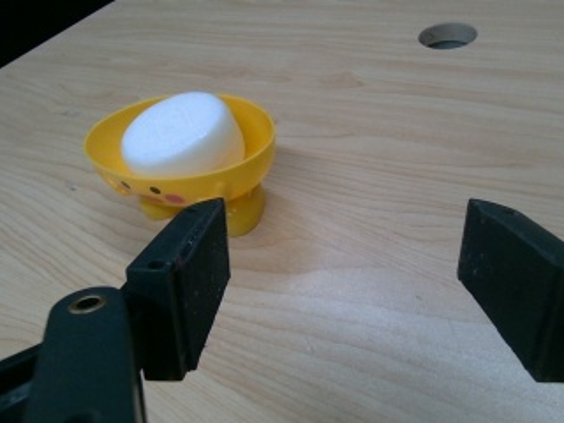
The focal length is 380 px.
Quick check: width of the round white soap? A rough figure will do. Reply in plain English.

To grasp the round white soap, the gripper must open about 6cm.

So how far away from us is the round white soap in this picture? A rough figure will do. Reply in plain English.

The round white soap sits 20cm from the camera.

